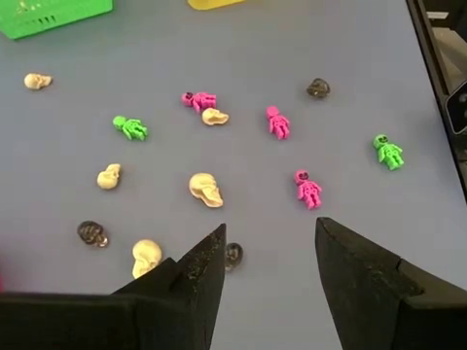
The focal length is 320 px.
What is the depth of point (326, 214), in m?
0.268
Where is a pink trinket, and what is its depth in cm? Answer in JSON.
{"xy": [202, 100], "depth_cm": 31.3}
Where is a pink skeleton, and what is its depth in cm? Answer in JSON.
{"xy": [310, 190], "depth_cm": 26.6}
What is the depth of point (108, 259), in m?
0.249
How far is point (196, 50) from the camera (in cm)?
36.0
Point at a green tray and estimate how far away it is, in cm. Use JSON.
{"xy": [22, 17], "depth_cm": 34.6}
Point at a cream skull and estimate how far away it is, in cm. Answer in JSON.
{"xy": [146, 251], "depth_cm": 23.6}
